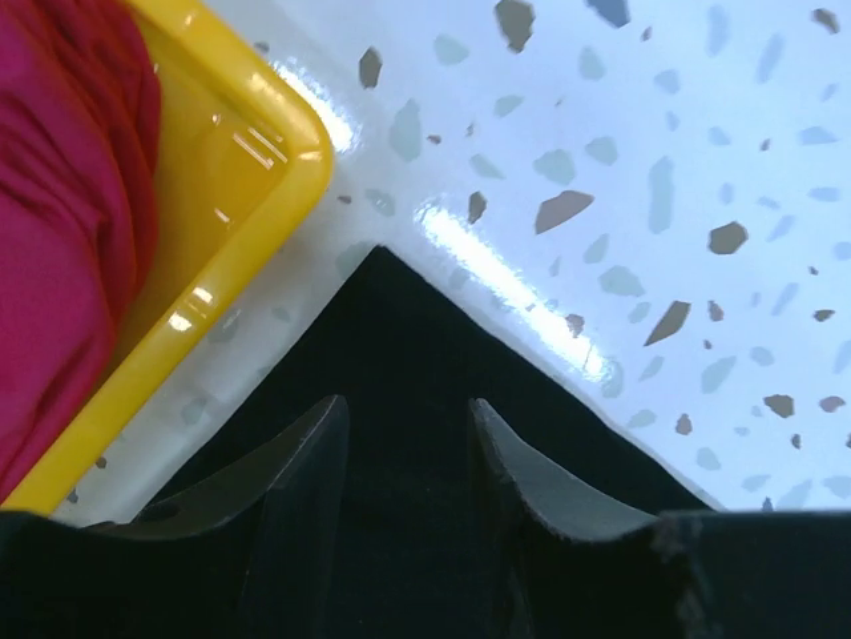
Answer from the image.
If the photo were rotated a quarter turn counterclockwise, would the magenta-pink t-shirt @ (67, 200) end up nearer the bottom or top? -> bottom
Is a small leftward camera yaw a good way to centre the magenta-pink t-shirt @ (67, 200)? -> yes
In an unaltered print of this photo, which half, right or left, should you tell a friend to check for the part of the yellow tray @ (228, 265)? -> left
